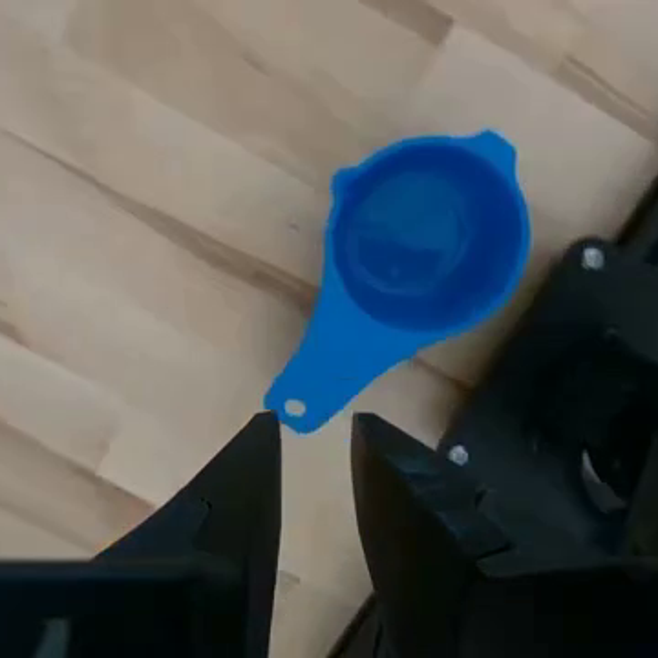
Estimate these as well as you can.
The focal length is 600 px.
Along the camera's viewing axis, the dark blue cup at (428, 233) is 27.5 cm out.
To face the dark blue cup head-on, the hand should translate 6.5 cm to the right and 0.2 cm up.
